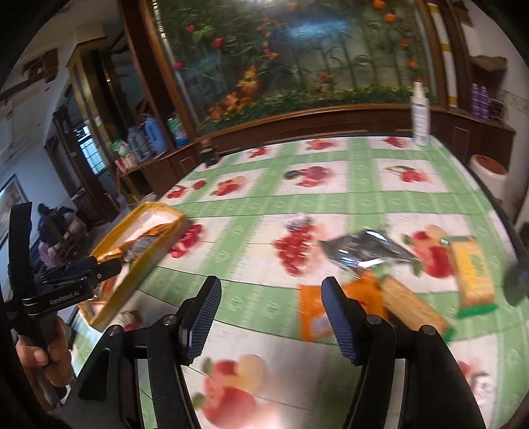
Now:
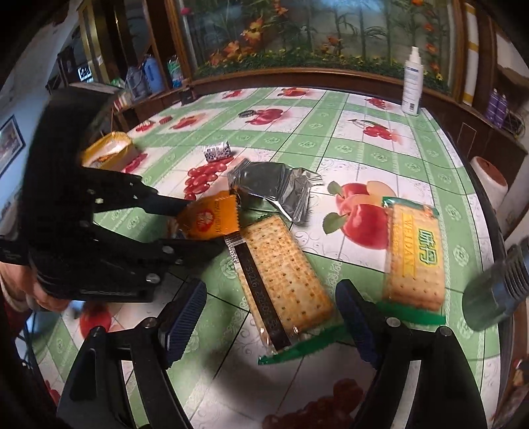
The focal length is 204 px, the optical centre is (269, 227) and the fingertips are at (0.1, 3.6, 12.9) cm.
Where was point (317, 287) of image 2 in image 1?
[434, 314]
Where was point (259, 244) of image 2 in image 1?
[392, 301]
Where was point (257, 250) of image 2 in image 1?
[394, 307]
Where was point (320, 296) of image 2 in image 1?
[438, 319]
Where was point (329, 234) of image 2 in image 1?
[419, 277]
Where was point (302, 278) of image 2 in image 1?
[424, 312]
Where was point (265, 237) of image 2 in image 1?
[393, 294]
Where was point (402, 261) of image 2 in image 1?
[468, 280]
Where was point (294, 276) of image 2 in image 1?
[420, 313]
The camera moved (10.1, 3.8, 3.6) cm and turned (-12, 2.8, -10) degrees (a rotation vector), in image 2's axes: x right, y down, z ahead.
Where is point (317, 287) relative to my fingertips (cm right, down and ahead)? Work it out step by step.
In image 1: (434, 314)
Lens distortion: too large to triangulate
Depth ≈ 11.5 cm
Right of the camera ≈ 2.8 cm
Down from the camera ≈ 3.6 cm
Offset = (right, down, depth) - fingertips = (2.8, 3.6, 11.5) - (0.1, 3.6, 12.9) = (2.7, 0.0, -1.4) cm
Between the fingers? maybe
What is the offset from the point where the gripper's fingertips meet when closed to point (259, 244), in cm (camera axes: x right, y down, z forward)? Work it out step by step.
In image 1: (392, 301)
Lens distortion: too large to triangulate
Depth ≈ 14.1 cm
Right of the camera = (x - centre x) × depth / focal length = (259 - 269) × 14.1 / 204 = -0.7 cm
Down from the camera = (y - centre y) × depth / focal length = (244 - 227) × 14.1 / 204 = 1.2 cm
Offset = (right, down, depth) - fingertips = (-0.7, 1.2, 14.1) - (0.1, 3.6, 12.9) = (-0.8, -2.4, 1.2) cm
Between the fingers? no
